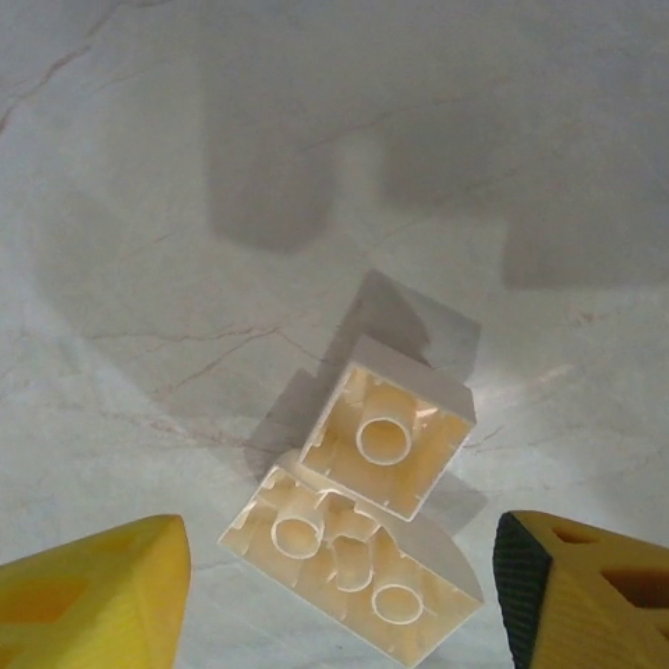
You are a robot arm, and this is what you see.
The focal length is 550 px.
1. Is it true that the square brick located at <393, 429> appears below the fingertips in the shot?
No.
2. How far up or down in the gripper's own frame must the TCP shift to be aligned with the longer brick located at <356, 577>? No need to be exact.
Down: 5cm.
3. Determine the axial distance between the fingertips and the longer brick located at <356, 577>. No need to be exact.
3cm.
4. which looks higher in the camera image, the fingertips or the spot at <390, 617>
The fingertips.
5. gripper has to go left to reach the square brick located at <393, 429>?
No.
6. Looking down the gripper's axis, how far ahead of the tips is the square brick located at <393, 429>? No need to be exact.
4cm.
